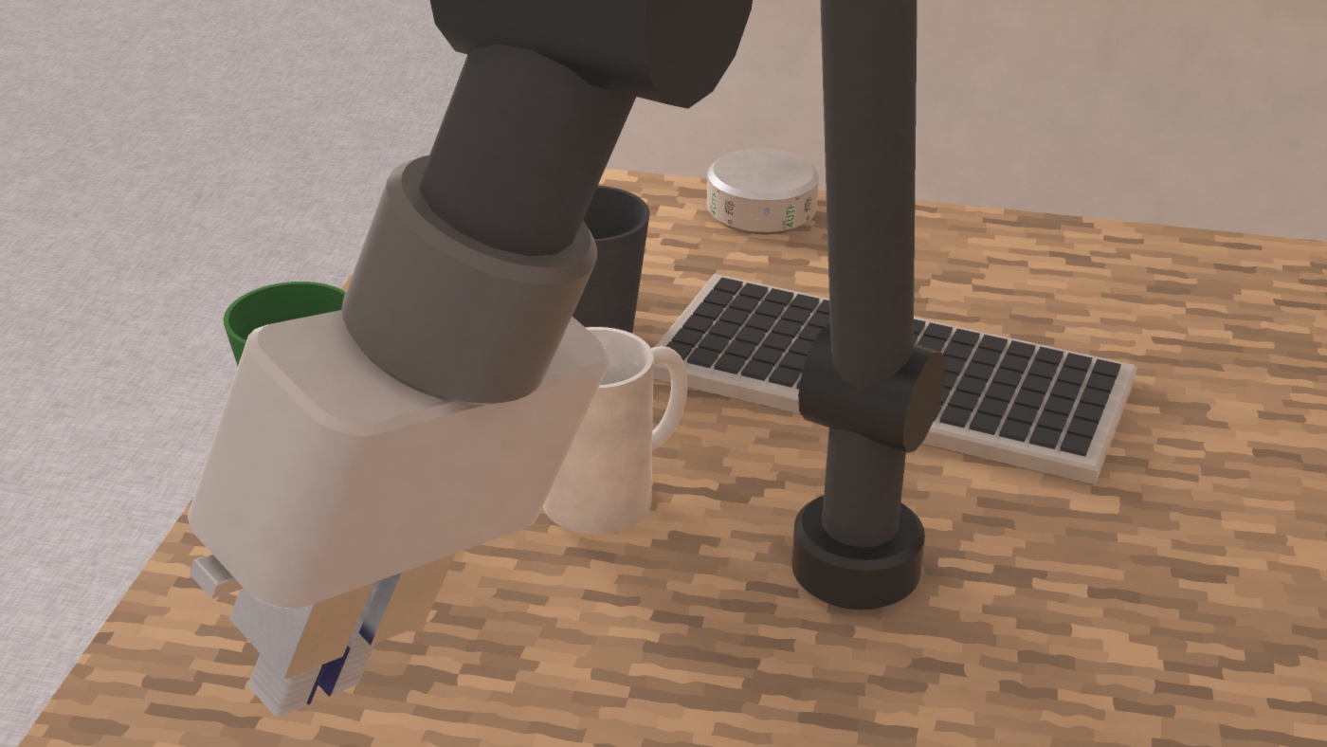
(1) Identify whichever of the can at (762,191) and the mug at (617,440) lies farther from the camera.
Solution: The can is further.
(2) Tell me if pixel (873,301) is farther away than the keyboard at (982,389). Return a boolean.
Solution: False
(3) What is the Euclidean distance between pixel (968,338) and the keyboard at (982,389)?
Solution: Estimated: 0.06 m.
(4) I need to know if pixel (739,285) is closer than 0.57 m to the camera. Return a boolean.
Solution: False
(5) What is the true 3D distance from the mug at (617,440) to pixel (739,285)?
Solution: About 0.28 m.
